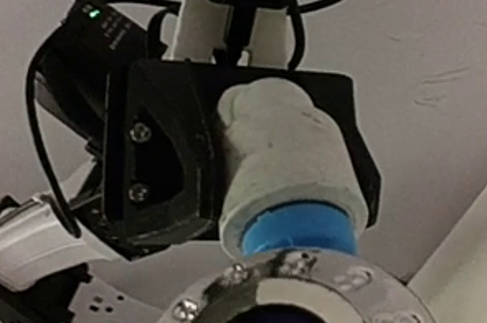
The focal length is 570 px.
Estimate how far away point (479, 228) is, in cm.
60.1
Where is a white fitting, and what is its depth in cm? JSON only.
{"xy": [283, 144], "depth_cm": 13.8}
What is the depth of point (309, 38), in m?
0.592
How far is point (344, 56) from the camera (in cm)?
59.9
